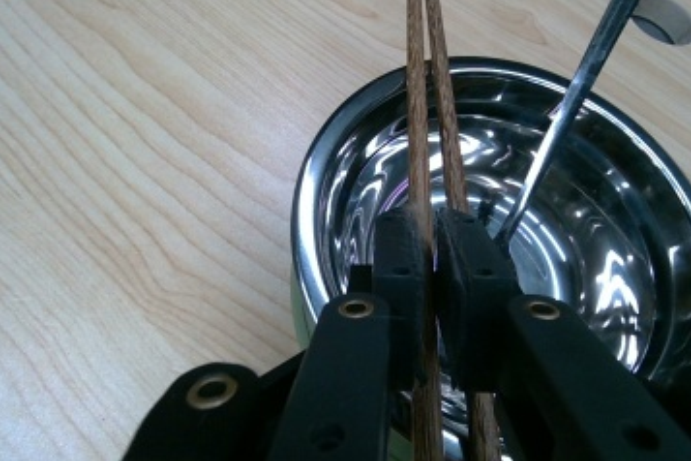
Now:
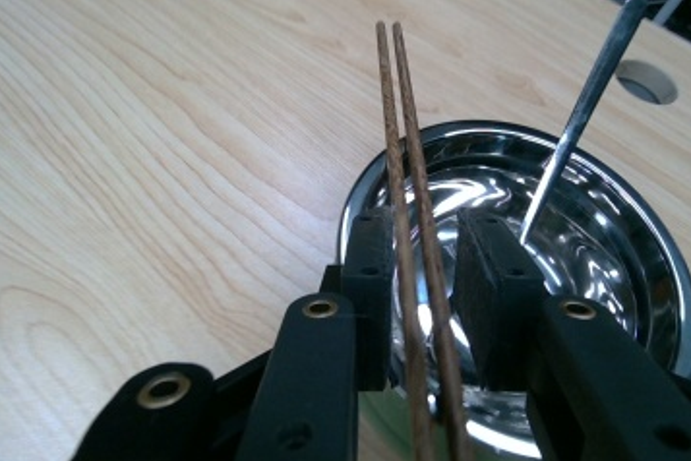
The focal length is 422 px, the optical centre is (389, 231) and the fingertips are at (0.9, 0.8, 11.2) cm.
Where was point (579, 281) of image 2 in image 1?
[590, 262]
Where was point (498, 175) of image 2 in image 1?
[496, 126]
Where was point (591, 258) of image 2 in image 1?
[606, 236]
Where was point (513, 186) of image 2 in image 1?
[514, 142]
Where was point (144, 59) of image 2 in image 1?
out of view
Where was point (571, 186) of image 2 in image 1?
[584, 142]
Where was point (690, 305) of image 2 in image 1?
out of view
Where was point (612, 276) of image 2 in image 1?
[630, 255]
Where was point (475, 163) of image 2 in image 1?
[468, 112]
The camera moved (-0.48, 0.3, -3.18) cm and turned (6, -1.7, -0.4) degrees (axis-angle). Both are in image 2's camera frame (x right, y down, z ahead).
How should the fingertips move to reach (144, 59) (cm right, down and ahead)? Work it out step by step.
Match in image 1: out of view, so can't triangulate
Depth by eye ≈ 24.8 cm
Right of the camera ≈ -14.6 cm
Down from the camera ≈ -10.3 cm
From the fingertips = (right, down, depth) − fingertips = (-14.6, -10.3, 24.8) − (0.9, 0.8, 11.2) = (-15.5, -11.1, 13.6) cm
Would the fingertips close on that exact spot? no
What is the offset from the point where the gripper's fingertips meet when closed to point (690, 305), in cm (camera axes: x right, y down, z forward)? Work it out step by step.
Match in image 1: out of view, so can't triangulate
Depth by eye ≈ 15.6 cm
Right of the camera ≈ 11.3 cm
Down from the camera ≈ 2.7 cm
From the fingertips = (right, down, depth) − fingertips = (11.3, 2.7, 15.6) − (0.9, 0.8, 11.2) = (10.4, 1.9, 4.4) cm
Would the fingertips close on that exact spot? no
